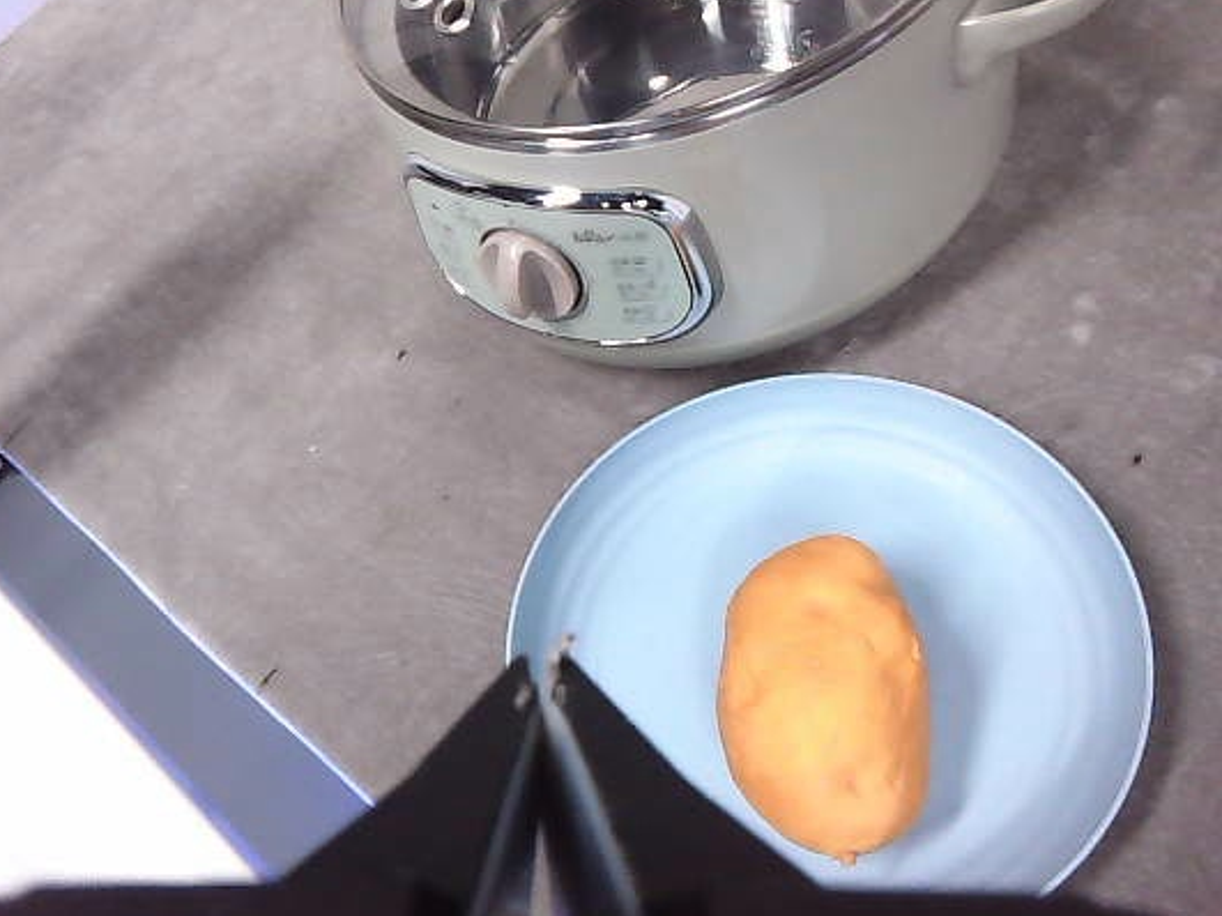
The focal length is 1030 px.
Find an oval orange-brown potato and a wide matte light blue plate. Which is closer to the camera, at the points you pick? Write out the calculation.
Oval orange-brown potato: pixel (825, 682), depth ≈ 29.0 cm
Wide matte light blue plate: pixel (1013, 571), depth ≈ 34.5 cm
Comparison: 29.0 < 34.5
Closer: oval orange-brown potato
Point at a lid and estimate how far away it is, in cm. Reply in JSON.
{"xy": [516, 37], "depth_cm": 45.5}
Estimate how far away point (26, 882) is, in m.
0.411
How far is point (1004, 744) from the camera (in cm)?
32.1
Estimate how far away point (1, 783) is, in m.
0.437
